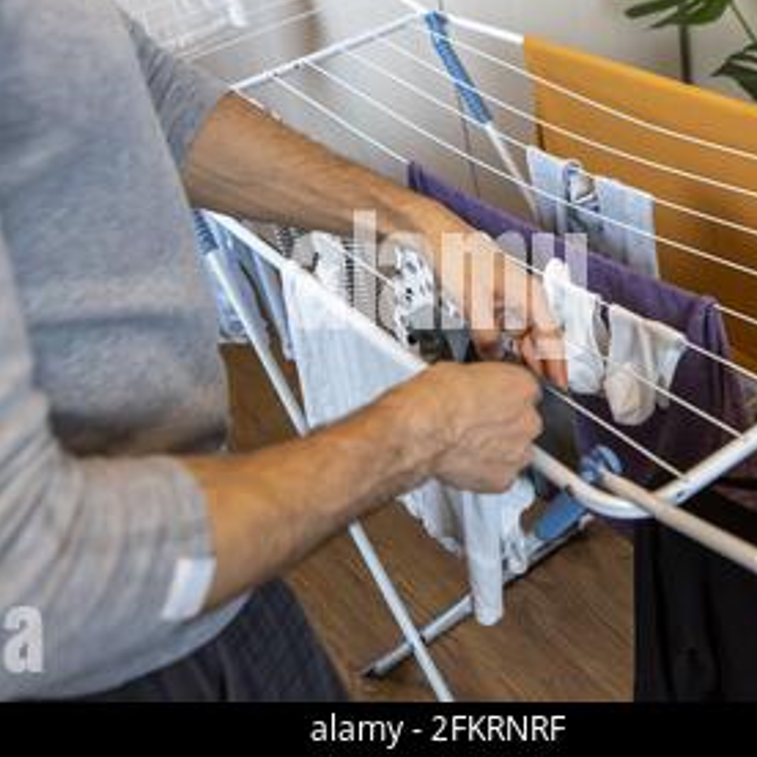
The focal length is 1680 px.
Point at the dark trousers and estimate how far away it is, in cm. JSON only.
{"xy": [248, 662], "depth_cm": 147.1}
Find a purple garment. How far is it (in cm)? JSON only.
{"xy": [645, 303], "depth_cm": 172.4}
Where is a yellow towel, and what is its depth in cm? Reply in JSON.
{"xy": [728, 198], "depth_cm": 193.5}
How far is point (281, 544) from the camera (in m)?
1.255
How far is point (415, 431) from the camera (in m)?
1.327
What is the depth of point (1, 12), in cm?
120.4
